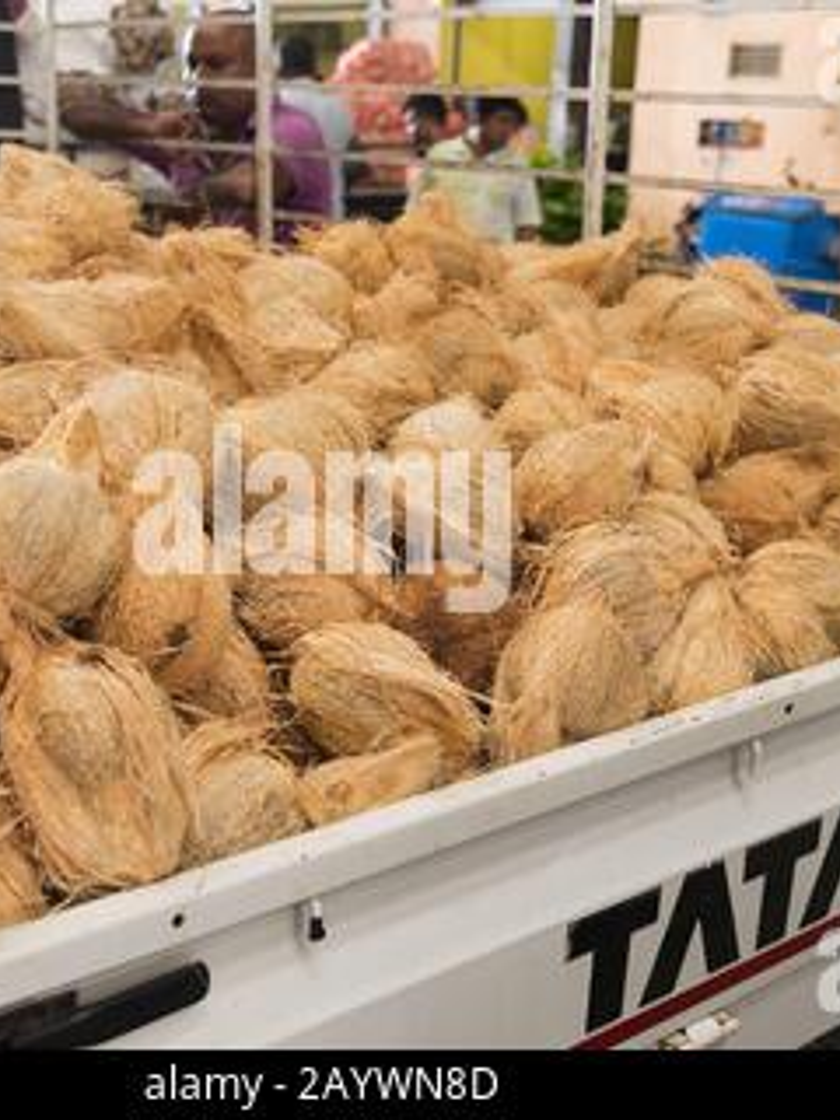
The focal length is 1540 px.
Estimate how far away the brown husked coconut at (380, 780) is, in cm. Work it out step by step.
Opposite edges: (300, 801), (444, 756)
Real size: about 18.4 cm
Apparent size = sqrt((444 - 300)^2 + (801 - 756)^2) = 151 px
Depth = focal length * real size / apparent size = 1540 * 18.4 / 151 = 187.7 cm
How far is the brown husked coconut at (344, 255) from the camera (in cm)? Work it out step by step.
Opposite edges: (297, 248), (390, 248)
Real size: about 22.3 cm
Apparent size = 390 - 297 = 93 px
Depth = focal length * real size / apparent size = 1540 * 22.3 / 93 = 369.3 cm
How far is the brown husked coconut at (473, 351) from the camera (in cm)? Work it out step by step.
Opposite edges: (444, 309), (495, 407)
Real size: about 21.6 cm
Apparent size = sqrt((495 - 444)^2 + (407 - 309)^2) = 110 px
Depth = focal length * real size / apparent size = 1540 * 21.6 / 110 = 302.4 cm
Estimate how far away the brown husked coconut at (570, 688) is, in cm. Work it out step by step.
Opposite edges: (490, 714), (647, 663)
Real size: about 21.7 cm
Apparent size = sqrt((647 - 490)^2 + (714 - 663)^2) = 165 px
Depth = focal length * real size / apparent size = 1540 * 21.7 / 165 = 202.5 cm
